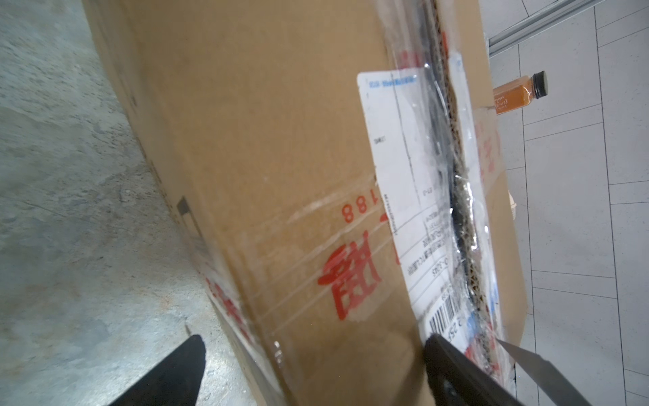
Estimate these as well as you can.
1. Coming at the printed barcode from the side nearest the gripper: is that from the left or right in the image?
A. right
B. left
B
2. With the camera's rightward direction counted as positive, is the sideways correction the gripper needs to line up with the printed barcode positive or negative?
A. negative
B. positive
B
